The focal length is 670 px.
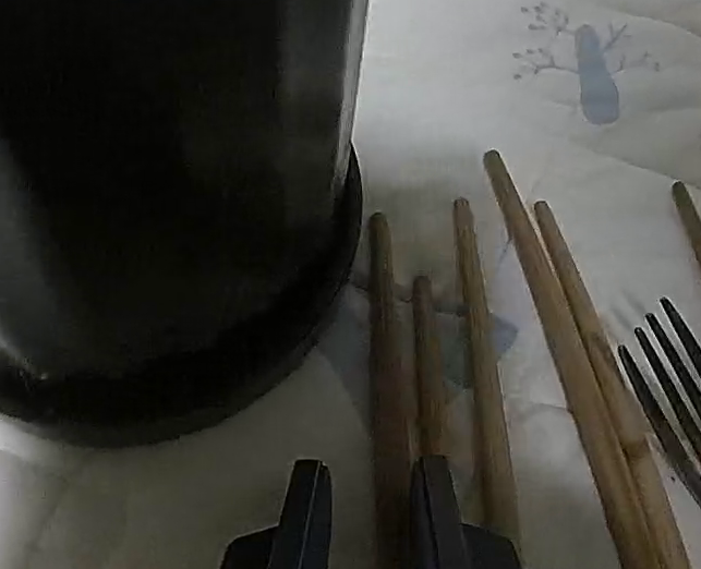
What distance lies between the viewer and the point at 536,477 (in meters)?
0.14

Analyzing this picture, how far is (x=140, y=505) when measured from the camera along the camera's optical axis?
0.13 m

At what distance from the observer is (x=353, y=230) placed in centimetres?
15.1

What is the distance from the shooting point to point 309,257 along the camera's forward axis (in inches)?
5.27

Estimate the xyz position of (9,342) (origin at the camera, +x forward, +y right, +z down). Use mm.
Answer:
(102, -57, 9)

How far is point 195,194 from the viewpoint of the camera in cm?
8.6

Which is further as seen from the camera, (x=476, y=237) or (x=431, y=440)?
(x=476, y=237)

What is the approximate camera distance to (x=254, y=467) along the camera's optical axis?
0.434 feet

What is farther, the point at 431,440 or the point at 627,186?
the point at 627,186

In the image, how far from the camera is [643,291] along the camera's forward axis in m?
0.16

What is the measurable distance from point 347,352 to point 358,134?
2.53 inches

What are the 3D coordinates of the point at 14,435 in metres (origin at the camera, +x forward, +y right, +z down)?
(0.130, -0.073, 0.032)

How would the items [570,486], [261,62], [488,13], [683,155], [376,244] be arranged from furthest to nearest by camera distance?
[488,13] > [683,155] > [376,244] > [570,486] > [261,62]

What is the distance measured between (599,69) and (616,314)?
9.2 centimetres

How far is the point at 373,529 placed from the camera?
127 mm

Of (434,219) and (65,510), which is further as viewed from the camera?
(434,219)

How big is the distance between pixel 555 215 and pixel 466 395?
0.06m

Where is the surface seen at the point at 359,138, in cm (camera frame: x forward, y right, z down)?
(17.8, 0.2, -3.9)

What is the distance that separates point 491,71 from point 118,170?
15.0cm

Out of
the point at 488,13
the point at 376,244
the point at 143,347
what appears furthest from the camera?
the point at 488,13

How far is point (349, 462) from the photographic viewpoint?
0.440ft
